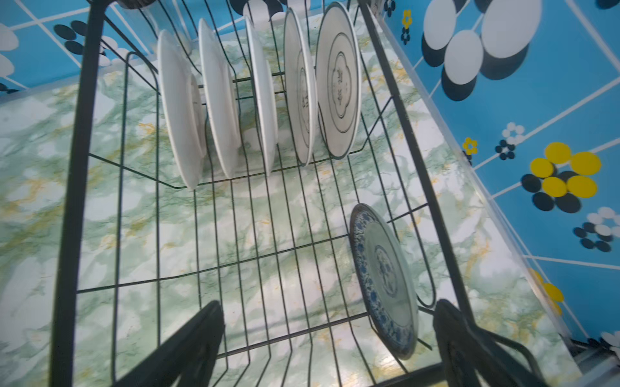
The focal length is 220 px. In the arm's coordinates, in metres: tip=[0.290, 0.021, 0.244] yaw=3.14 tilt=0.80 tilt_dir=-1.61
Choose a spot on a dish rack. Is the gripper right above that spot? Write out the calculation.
Dish rack: pixel (84, 134)
Going straight down, the gripper lands at: (317, 284)
Gap right in the picture ~ -0.221 m
Gap up in the picture ~ 0.127 m
Picture right, in the arm's axes = (cos(yaw), sin(yaw)) = (cos(3.14), sin(3.14)) = (-1.000, 0.002)
Picture up, in the arm's axes = (-sin(yaw), cos(yaw)) = (-0.002, -1.000)
Move = gap right * picture right + gap up * picture up = -0.221 * (-1.000, 0.002) + 0.127 * (-0.002, -1.000) = (0.221, -0.127) m
New position = tip + move = (0.290, 0.021) + (0.221, -0.127) = (0.511, -0.106) m
Distance to move = sqrt(0.221**2 + (-0.127)**2) = 0.255 m
Lined up (within 0.02 m)? 0.255 >= 0.02, so no
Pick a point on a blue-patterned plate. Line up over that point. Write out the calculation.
Blue-patterned plate: pixel (386, 278)
Going straight down, the gripper lands at: (317, 284)
Gap right in the picture ~ 0.072 m
Gap up in the picture ~ 0.010 m
Picture right, in the arm's axes = (cos(yaw), sin(yaw)) = (cos(3.14), sin(3.14)) = (-1.000, 0.002)
Picture up, in the arm's axes = (-sin(yaw), cos(yaw)) = (-0.002, -1.000)
Move = gap right * picture right + gap up * picture up = 0.072 * (-1.000, 0.002) + 0.010 * (-0.002, -1.000) = (-0.072, -0.010) m
New position = tip + move = (0.290, 0.021) + (-0.072, -0.010) = (0.218, 0.011) m
Distance to move = sqrt((-0.072)**2 + (-0.010)**2) = 0.073 m
Lined up before moving (within 0.02 m)? 0.073 >= 0.02, so no
